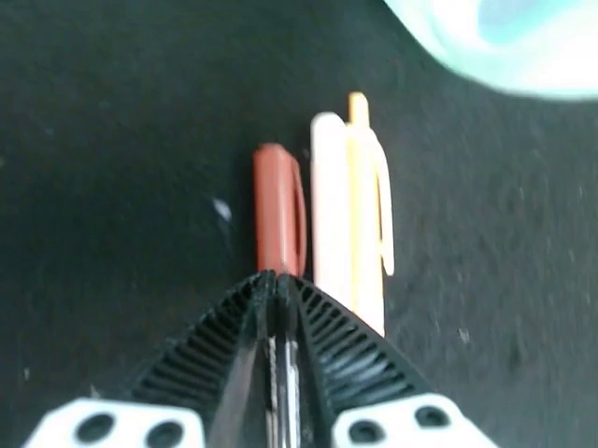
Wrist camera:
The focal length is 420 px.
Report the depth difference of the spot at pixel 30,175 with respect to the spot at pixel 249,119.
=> Roughly -2.3 centimeters.
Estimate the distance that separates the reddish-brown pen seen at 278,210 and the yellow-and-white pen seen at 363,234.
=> Roughly 3.3 centimeters.
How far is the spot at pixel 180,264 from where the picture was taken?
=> Roughly 13.5 centimeters.
